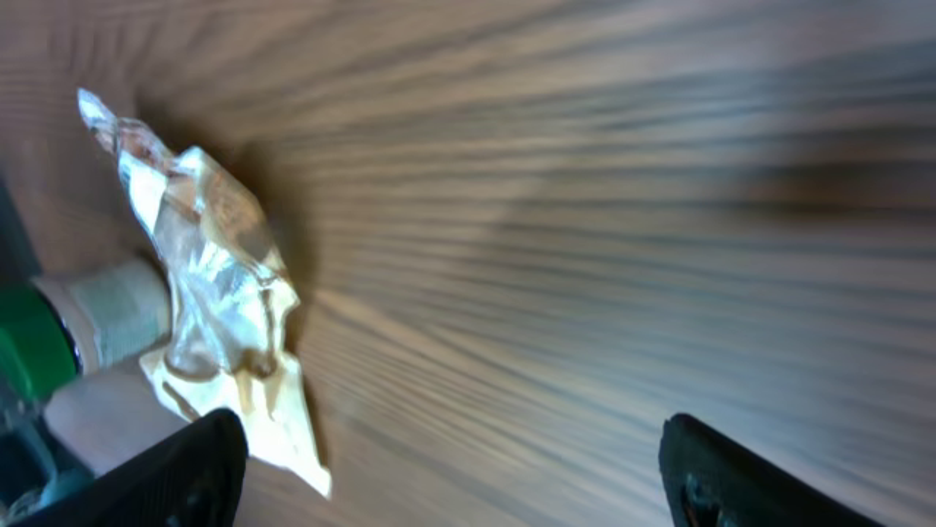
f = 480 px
1. Please estimate how far the green cap lies ahead of the gripper tips along its pointing axis.
A: 24.5 centimetres
B: 42.5 centimetres
C: 73.8 centimetres
D: 14.1 centimetres
D
2. what's the side-to-side gap from the fingers to the green cap
A: right 23.7 centimetres
B: left 23.7 centimetres
B
